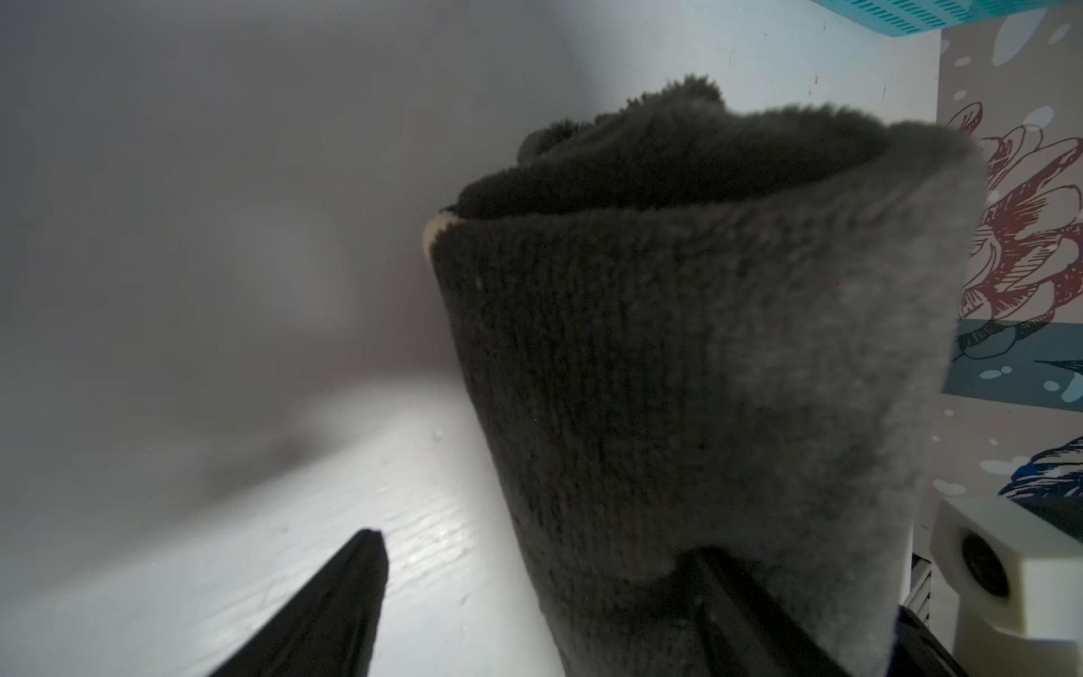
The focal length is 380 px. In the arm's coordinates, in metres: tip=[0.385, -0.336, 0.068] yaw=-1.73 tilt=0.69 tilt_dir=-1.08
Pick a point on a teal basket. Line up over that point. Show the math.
Teal basket: pixel (897, 24)
Where the gripper would land: (459, 471)
Offset right in the image ≈ 0.323 m
Offset up in the image ≈ 0.242 m
Image right, in the arm's axes = (cos(yaw), sin(yaw)) = (cos(-1.73), sin(-1.73)) = (-0.159, -0.987)
Image up, in the arm's axes = (-sin(yaw), cos(yaw)) = (0.987, -0.159)
Move = offset right · image right + offset up · image up = 0.323 · (-0.159, -0.987) + 0.242 · (0.987, -0.159) = (0.187, -0.357) m
Target = tip + move = (0.385, -0.336) + (0.187, -0.357) = (0.572, -0.693) m
Length of the move = √(0.187² + (-0.357)²) = 0.403 m
Lined up to begin with (within 0.02 m)? 0.403 ≥ 0.02, so no
